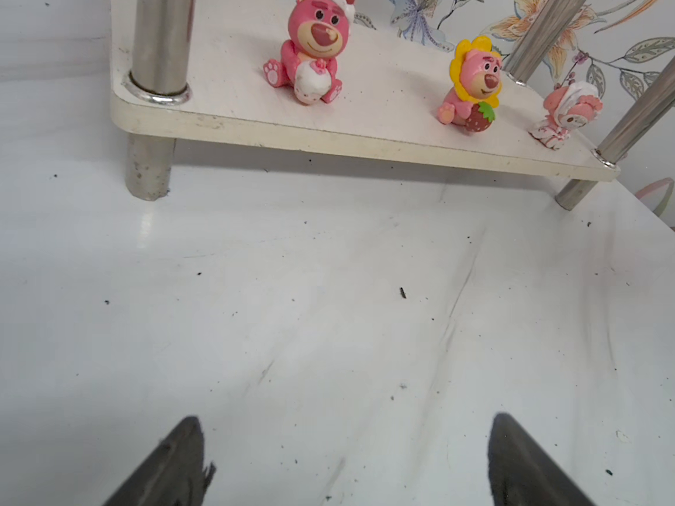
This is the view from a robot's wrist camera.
**Question:** Where should a robot be, left or right of the pink-and-white figurine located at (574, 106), to pull it away from the side edge of the picture it's nearest?
**Answer:** left

**Question:** If the image were flipped top-to-bottom, would the red-pink bear lie to the right or left of the pink-and-white figurine?
**Answer:** left

**Question:** If a robot cleared objects in order of distance from the camera, farthest first, would the pink-and-white figurine be cleared before the red-pink bear?
**Answer:** yes

**Question:** Would the red-pink bear need a longer hook than the pink-and-white figurine to pull it in to the camera?
**Answer:** no

